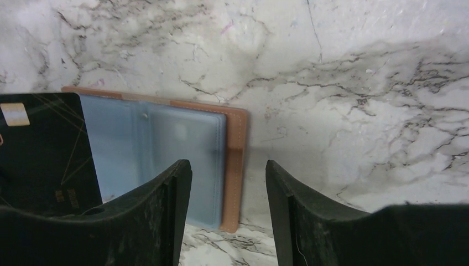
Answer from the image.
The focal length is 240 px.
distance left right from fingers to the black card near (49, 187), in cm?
left 9.5 cm
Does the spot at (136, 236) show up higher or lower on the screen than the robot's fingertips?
lower
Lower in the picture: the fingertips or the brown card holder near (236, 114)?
the fingertips
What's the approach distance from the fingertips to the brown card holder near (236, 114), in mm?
approx. 35 mm
